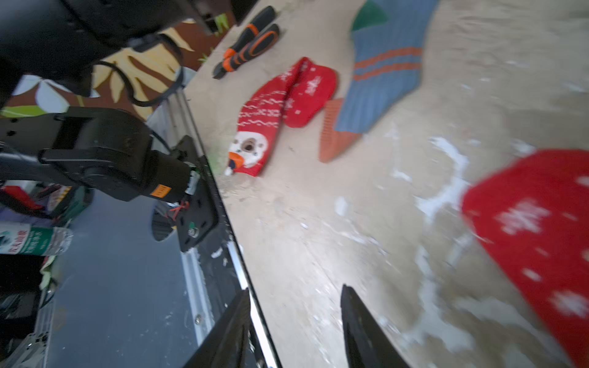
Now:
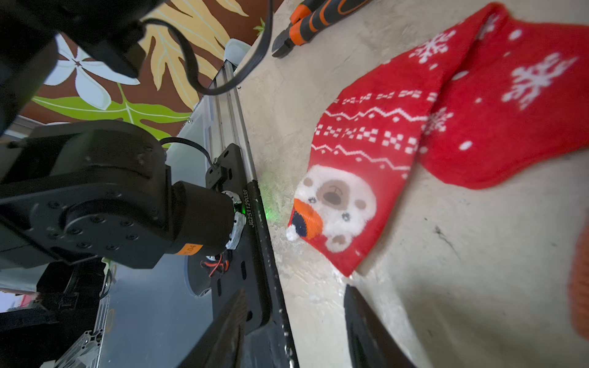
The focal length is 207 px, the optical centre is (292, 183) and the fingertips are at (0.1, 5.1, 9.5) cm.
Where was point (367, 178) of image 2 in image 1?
[262, 133]
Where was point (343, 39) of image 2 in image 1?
[254, 69]
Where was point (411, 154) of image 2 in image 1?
[278, 117]
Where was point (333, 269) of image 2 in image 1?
[250, 180]
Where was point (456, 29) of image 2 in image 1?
[294, 66]
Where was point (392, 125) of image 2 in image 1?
[270, 106]
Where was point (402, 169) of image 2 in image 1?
[275, 124]
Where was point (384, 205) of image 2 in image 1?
[270, 142]
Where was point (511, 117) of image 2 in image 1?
[309, 98]
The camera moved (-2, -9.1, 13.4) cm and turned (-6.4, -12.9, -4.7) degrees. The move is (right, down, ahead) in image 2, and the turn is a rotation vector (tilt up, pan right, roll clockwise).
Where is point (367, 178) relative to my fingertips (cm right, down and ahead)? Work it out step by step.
Same point in image 1: (262, 133)
Lens distortion: small, but non-square pixels can throw off triangulation
Estimated depth ≈ 13.6 cm
Right of the camera = (x - centre x) * depth / focal length = (367 - 292) * 13.6 / 207 = 4.9 cm
Down from the camera = (y - centre y) * depth / focal length = (178 - 183) * 13.6 / 207 = -0.3 cm
From the fingertips = (right, down, depth) - fingertips = (4.9, -0.3, 13.6) - (0.1, 5.1, 9.5) = (4.8, -5.4, 4.1) cm
Would closing now pinch that exact spot? no
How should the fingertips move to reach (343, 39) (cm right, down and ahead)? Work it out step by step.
Same point in image 1: (254, 69)
Lens distortion: small
Without the rotation = (254, 69) rotated by (6.4, 12.9, 4.7) degrees = (311, 37)
Shift in x = 311 - 343 = -32 px
Pixels from centre = 311 - 292 = 19 px
Depth = (focal length * move right - pixels from centre * move ahead) / shift = (207 * (-2) - 19 * 13.4) / (-32) = (-414 - 254.6) / (-32) = -668.6 / (-32) = 20.9 cm
Right of the camera ≈ 5.1 cm
Down from the camera ≈ -13.5 cm
From the fingertips = (right, down, depth) - fingertips = (5.1, -13.5, 20.9) - (0.1, 5.1, 9.5) = (5.0, -18.6, 11.4) cm
Would closing now pinch that exact spot? no
